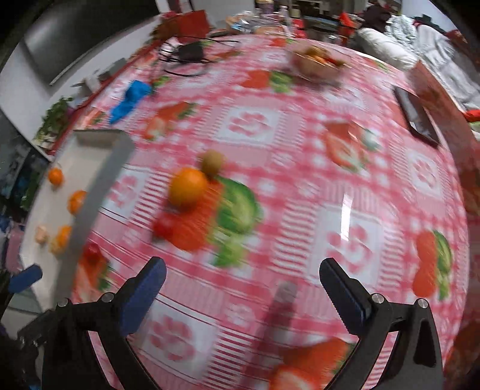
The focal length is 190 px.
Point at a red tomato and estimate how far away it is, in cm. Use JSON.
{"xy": [163, 225], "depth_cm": 14.7}
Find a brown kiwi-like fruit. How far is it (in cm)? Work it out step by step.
Pixel: (212, 162)
Edges: (199, 156), (221, 170)
Span in pixels = √((221 − 199)² + (170 − 156)²) = 26 px
Real span ≈ 2.4 cm
Depth = focal length × real span ÷ span in pixels = 190 × 2.4 ÷ 26 = 17.5 cm
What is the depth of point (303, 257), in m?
0.138
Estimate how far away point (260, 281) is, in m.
0.136
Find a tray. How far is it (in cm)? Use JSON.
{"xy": [90, 207], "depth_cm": 16.6}
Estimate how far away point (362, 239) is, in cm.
13.6
